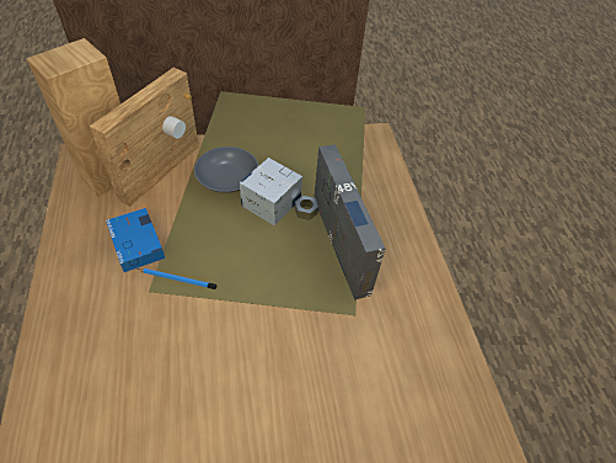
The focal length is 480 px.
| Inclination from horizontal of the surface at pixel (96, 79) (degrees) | 90 |
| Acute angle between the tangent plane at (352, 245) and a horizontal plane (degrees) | 90 |
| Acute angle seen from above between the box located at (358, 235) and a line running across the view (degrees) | 73 |
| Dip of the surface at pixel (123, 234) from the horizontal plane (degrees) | 0 |
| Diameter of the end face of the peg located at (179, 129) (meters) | 0.03 |
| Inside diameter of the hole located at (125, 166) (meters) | 0.02 |
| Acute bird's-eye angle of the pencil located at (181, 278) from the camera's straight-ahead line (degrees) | 81 |
